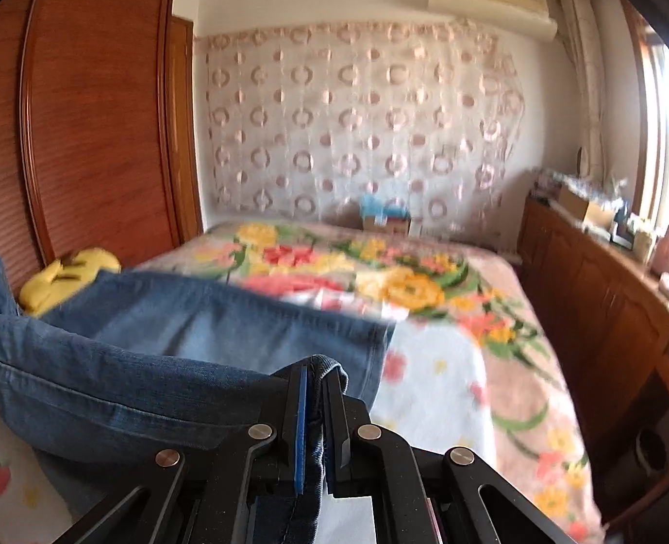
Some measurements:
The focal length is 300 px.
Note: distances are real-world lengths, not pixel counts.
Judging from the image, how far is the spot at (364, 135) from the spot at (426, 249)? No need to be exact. 40 in
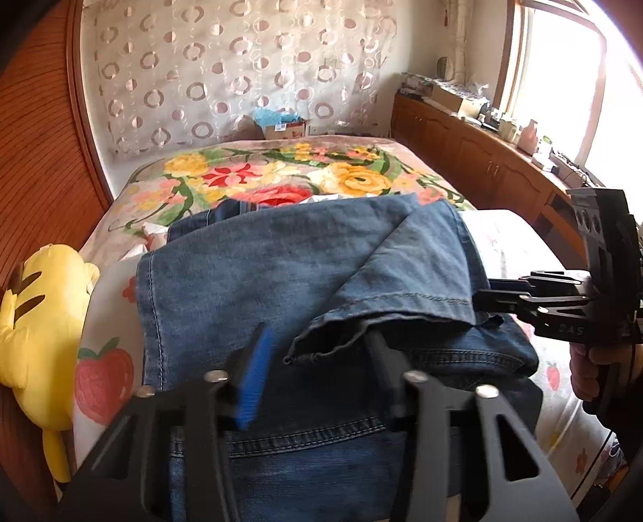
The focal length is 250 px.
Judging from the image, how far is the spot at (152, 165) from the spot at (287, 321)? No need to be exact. 47 in
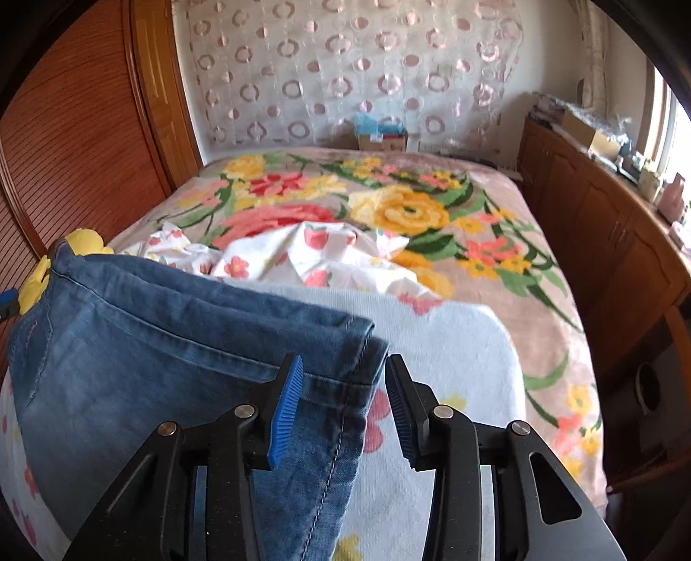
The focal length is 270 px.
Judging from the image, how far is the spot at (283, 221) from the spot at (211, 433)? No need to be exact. 30 in
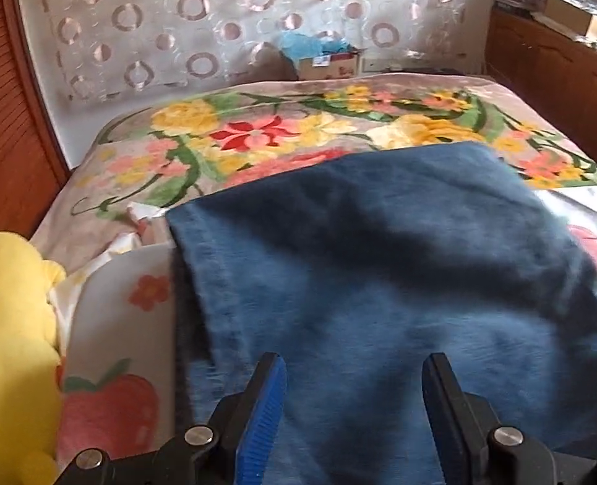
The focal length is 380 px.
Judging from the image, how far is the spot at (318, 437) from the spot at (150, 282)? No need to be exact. 7 in
